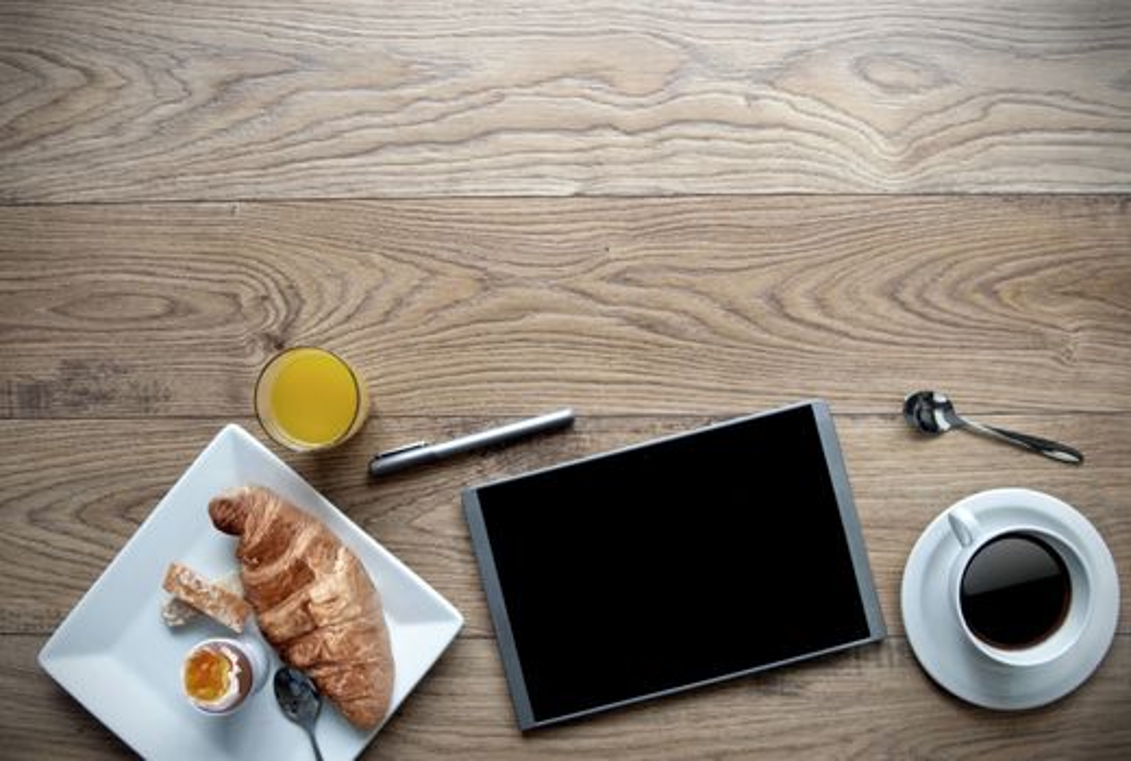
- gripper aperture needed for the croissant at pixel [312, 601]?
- Around 2.9 inches
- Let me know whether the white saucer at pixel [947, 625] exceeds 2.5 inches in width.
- Yes
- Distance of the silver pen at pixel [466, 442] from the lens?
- Around 40.6 inches
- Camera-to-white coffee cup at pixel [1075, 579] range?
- Around 39.0 inches
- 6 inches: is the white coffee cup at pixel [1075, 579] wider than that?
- No
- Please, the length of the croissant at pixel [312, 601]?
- Around 6.6 inches
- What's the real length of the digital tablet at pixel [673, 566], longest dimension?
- Around 9.5 inches
